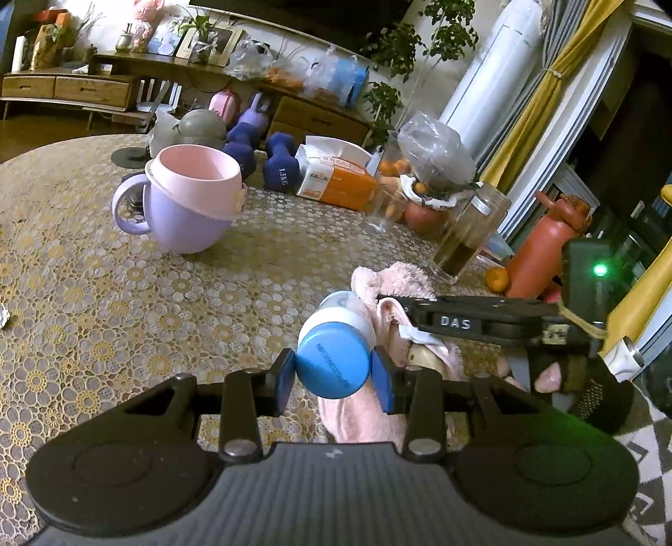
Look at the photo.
Query: How far into the scene is the point at (x=127, y=189), counting from the camera in mm? Roughly is fine.
Result: 228
Query: Please compare the point at (x=303, y=318) and the point at (x=293, y=143) and say which is nearer to the camera.
Result: point at (x=303, y=318)
Query: Measure the straight-line distance from the point at (x=127, y=189) to the point at (x=515, y=185). Report lengths in mm. Roughly is fine.
Result: 1879
Query: Estimate the camera's range to the point at (x=515, y=185). Report lengths in mm. Roughly is fine.
Result: 1555
Query: The point at (x=158, y=195) or the point at (x=269, y=135): which one is nearer the camera?
Result: point at (x=158, y=195)
Query: What's the depth to the point at (x=519, y=205) in mm? Roughly is fine.
Result: 1553
